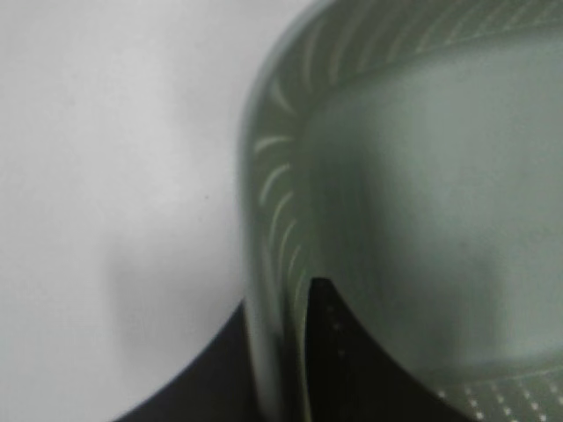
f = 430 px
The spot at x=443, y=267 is 0cm above the work surface.
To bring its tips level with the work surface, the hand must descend 5cm.
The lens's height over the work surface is 16cm.
